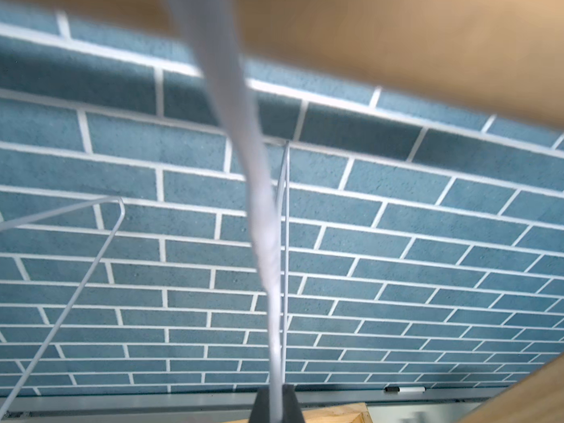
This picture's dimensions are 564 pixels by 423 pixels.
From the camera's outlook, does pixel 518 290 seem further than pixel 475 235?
Yes

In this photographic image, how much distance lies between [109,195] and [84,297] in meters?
0.154

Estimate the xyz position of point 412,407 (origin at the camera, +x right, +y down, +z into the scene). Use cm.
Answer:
(28.0, 39.3, 55.8)

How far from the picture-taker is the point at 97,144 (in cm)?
23.4

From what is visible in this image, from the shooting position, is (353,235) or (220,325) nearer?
(353,235)

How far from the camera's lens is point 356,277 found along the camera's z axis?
1.193 ft

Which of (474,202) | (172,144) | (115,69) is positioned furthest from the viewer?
(474,202)

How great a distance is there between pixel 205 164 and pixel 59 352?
1.177ft

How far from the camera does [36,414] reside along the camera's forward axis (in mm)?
397

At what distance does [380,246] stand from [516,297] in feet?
0.976

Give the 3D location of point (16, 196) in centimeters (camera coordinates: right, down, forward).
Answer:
(-24.9, -1.3, 25.0)

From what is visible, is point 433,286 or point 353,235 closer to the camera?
point 353,235

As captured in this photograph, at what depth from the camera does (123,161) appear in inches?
9.62

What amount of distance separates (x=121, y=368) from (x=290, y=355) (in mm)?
269

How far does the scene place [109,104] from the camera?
0.718 feet

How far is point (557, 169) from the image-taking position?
1.007ft

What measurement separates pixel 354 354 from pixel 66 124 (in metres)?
0.497

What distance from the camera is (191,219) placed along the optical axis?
0.935 feet

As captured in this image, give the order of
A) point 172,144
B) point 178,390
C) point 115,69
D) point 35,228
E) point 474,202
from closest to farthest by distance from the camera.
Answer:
1. point 115,69
2. point 172,144
3. point 35,228
4. point 474,202
5. point 178,390

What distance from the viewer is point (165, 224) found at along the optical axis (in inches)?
11.19

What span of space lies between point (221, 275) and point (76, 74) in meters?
0.225

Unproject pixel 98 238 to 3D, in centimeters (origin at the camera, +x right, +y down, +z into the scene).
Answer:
(-19.7, 2.8, 28.5)

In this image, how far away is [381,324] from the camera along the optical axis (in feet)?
1.420
